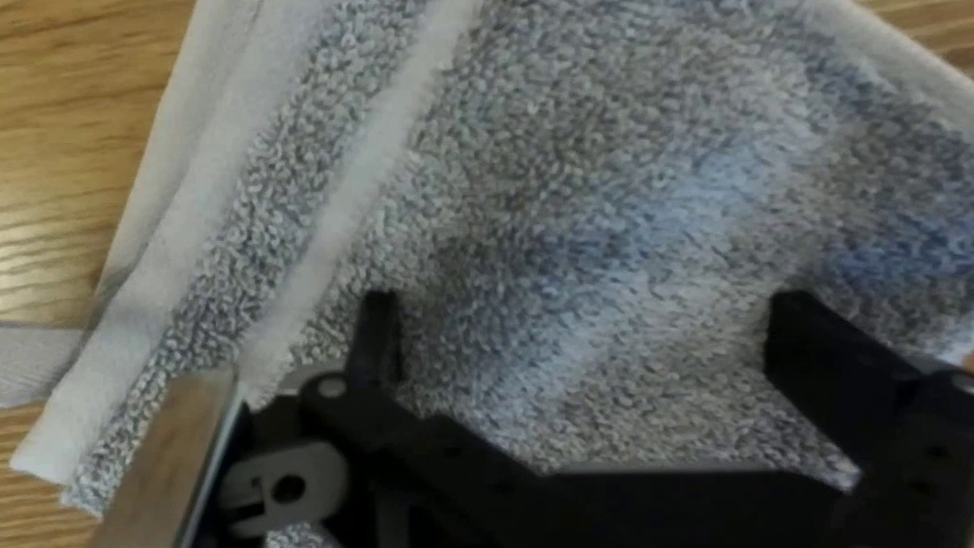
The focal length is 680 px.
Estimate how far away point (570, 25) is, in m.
0.144
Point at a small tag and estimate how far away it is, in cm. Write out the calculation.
Position in the image: (12, 363)
Opposite edges: (11, 322), (11, 407)
Span in pixels = 407 - 322 = 85 px
Real span ≈ 2.2 cm
Depth = focal length * real span / span in pixels = 680 * 2.2 / 85 = 17.6 cm
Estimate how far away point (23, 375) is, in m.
0.171
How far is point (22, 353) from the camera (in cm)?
17.0
